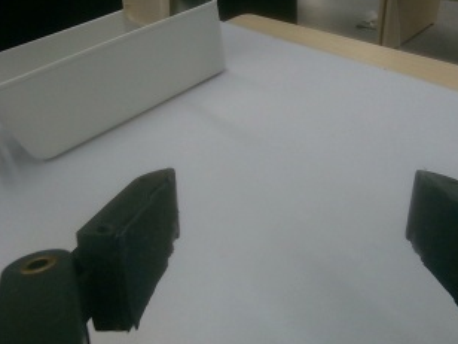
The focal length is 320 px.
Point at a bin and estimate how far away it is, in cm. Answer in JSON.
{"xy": [100, 84], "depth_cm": 34.9}
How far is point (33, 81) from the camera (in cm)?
30.7
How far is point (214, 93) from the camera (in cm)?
41.4
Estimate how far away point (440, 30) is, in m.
1.99
